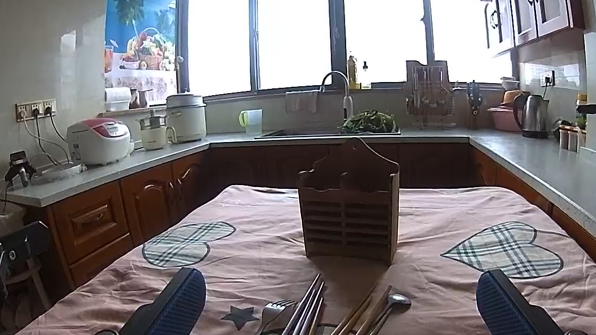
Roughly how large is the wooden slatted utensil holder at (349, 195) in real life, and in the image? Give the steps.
True size ≈ 18.4 cm
Edge pixels: (346, 255), (350, 139)
Size in pixels = √((350 − 346)² + (255 − 139)²) = 116 px
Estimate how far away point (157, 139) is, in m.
1.586
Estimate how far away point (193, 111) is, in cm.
181.9
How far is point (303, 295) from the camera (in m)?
0.400
